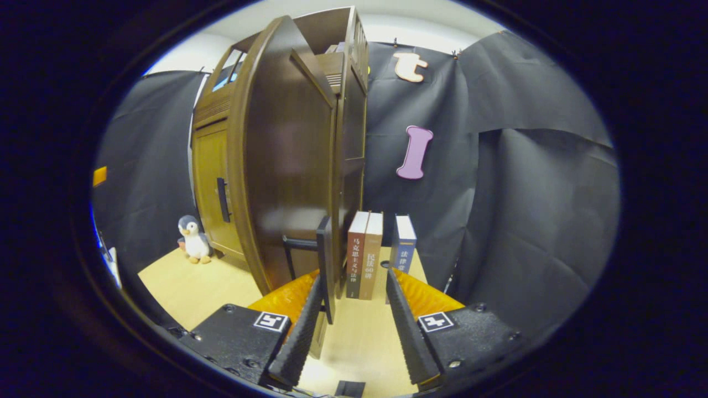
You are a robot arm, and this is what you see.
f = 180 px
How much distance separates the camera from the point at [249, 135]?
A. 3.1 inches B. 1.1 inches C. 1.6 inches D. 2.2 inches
A
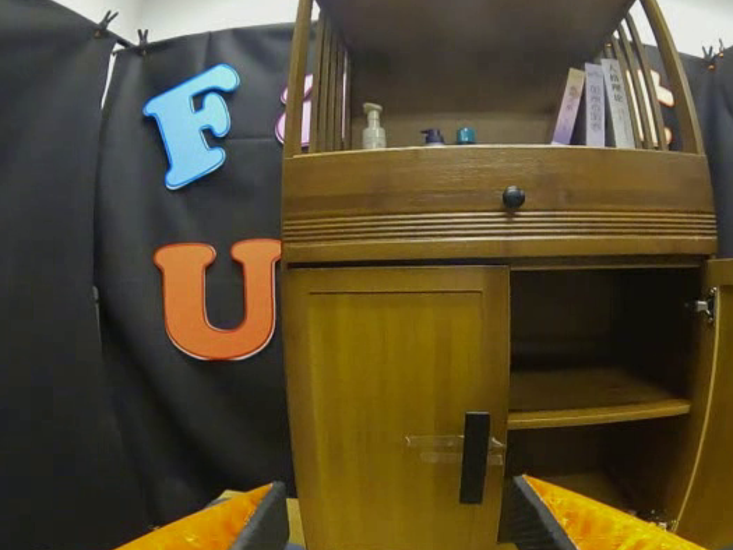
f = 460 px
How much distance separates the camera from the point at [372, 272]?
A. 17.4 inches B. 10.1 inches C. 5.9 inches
A
